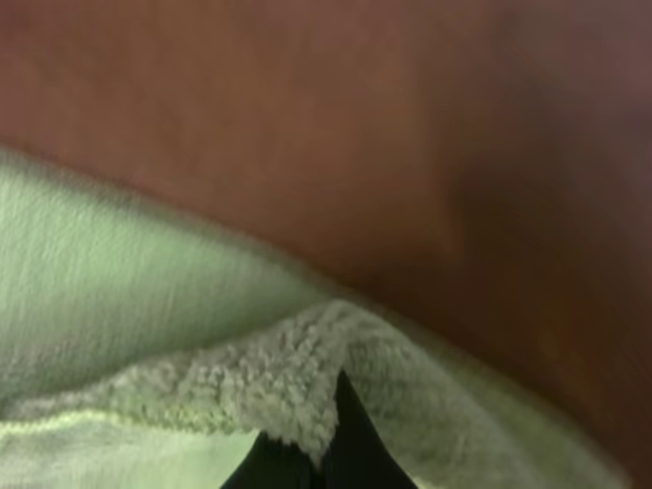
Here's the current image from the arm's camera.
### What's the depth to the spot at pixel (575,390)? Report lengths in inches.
~9.5 inches

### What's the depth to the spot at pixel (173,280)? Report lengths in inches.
~7.9 inches

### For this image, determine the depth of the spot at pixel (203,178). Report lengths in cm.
~21.1 centimeters

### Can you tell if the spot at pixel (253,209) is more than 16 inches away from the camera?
no

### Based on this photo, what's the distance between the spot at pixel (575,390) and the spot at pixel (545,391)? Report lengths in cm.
~1.8 centimeters

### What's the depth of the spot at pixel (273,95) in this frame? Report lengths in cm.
~22.4 centimeters

